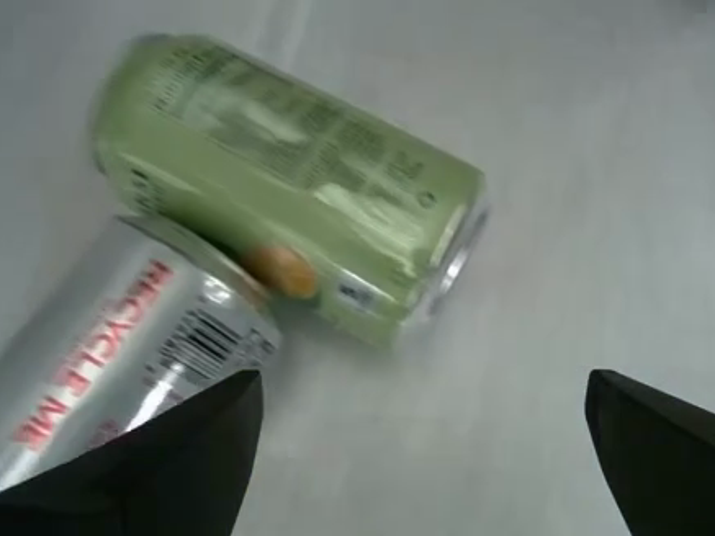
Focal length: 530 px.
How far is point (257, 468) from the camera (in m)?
0.183
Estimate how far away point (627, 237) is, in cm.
21.4
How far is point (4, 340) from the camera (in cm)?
19.2
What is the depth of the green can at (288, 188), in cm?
15.4
